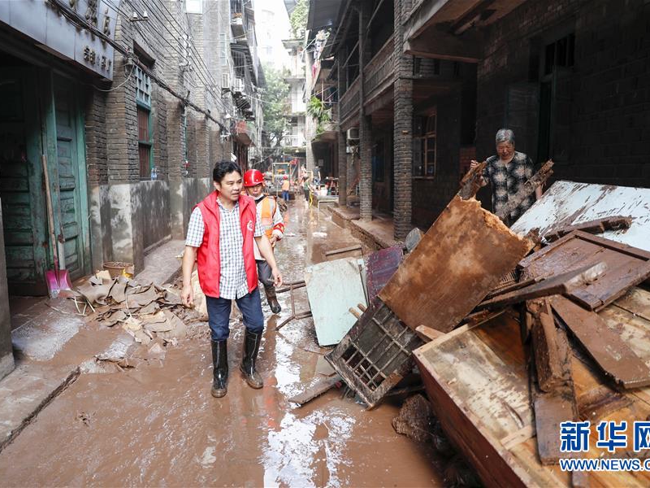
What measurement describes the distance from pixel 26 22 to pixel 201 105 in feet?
35.0

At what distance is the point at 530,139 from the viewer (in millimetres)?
6569

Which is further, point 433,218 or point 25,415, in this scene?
point 433,218

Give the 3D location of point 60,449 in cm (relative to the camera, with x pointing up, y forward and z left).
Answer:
(-139, 306, 179)

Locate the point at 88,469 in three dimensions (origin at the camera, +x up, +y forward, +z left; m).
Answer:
(-1.42, 2.86, 1.49)

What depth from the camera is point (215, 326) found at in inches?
150

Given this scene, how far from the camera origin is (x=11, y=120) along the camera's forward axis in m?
5.65

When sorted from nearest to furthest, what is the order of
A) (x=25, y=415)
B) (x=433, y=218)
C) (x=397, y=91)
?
1. (x=25, y=415)
2. (x=397, y=91)
3. (x=433, y=218)

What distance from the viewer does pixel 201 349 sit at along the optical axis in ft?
16.1

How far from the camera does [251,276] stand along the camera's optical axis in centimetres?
385

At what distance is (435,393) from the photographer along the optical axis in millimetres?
2546

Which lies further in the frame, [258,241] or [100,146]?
[100,146]

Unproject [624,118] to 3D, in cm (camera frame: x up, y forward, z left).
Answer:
(136, 493, -323)

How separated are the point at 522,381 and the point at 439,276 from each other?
32.0 inches

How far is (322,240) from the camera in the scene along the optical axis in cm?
1333

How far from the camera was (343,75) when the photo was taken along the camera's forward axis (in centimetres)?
2118

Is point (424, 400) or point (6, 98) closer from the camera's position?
point (424, 400)

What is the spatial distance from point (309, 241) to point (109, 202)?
6640 millimetres

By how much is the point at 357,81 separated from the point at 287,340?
12.1 meters

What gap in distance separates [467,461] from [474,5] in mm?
6448

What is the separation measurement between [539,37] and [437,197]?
5179mm

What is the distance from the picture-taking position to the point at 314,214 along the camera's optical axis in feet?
69.8

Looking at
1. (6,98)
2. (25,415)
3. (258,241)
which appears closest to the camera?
(25,415)
